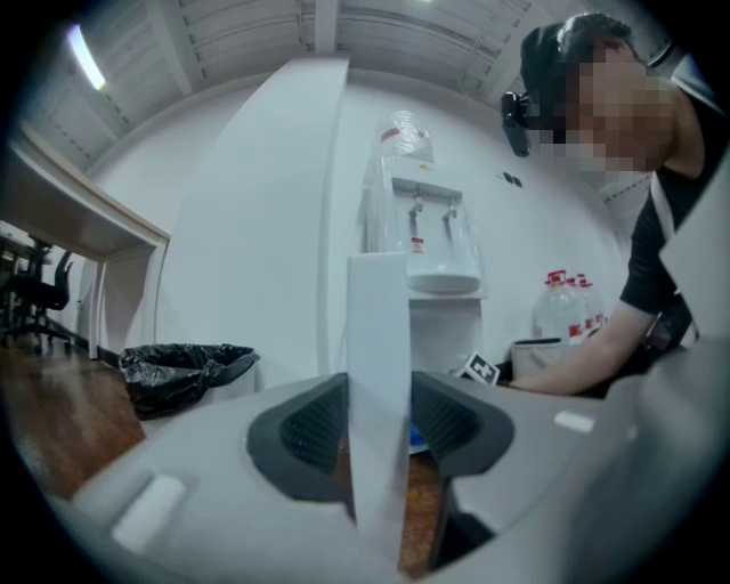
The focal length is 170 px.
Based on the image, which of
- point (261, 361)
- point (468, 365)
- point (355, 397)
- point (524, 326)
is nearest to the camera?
point (355, 397)

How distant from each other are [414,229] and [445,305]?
22.0 cm

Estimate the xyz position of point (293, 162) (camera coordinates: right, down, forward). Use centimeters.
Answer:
(-25.0, -41.6, 45.4)

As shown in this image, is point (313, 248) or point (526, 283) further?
point (526, 283)

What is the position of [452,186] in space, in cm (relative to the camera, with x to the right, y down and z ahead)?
(25.7, -33.1, 46.8)

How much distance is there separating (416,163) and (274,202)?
1.461ft

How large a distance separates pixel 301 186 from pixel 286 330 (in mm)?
405

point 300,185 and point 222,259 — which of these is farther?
point 300,185

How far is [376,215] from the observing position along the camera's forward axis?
0.481m

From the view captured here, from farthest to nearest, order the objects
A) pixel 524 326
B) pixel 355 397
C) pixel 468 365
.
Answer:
1. pixel 524 326
2. pixel 468 365
3. pixel 355 397

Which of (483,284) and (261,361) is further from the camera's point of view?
(483,284)

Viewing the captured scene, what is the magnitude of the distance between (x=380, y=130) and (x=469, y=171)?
2.227 feet

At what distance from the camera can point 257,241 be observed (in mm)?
392

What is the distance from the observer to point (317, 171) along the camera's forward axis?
18.08 inches

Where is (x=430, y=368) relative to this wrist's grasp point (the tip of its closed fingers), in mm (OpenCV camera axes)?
(148, 153, 308)

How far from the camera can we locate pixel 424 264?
0.435 m

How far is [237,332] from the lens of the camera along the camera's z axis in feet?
1.132

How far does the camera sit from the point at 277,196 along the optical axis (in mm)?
424

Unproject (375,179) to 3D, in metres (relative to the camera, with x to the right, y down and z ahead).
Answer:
(0.015, -0.362, 0.502)

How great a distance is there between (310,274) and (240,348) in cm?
24.7

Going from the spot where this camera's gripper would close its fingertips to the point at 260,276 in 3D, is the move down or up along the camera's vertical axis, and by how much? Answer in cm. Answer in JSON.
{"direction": "up", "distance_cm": 8.8}

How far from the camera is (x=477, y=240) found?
17.85 inches

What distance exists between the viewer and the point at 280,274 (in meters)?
0.389

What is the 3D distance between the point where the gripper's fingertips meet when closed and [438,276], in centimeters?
31.0

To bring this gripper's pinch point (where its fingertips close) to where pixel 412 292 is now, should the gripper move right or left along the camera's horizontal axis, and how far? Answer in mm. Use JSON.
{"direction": "right", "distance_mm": 85}

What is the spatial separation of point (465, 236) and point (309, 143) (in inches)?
24.29

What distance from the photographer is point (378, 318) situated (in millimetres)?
97
